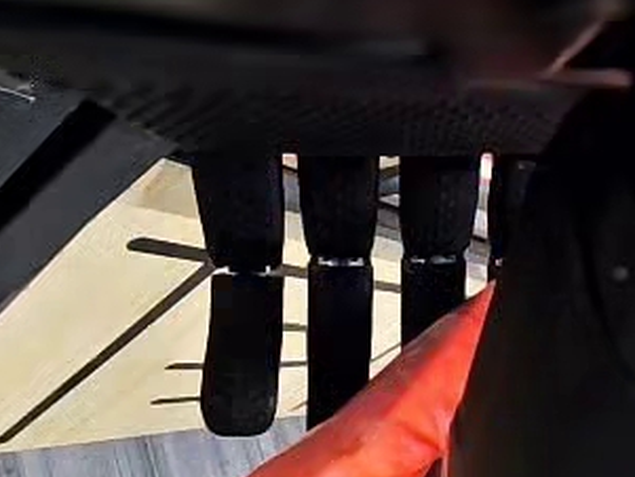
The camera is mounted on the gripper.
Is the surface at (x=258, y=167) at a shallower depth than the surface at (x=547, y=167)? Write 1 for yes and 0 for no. 0
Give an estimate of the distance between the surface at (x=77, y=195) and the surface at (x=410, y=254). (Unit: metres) Roughly 0.263 m.
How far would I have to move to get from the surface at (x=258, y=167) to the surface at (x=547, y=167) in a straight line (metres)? Best guess: 0.081 m.
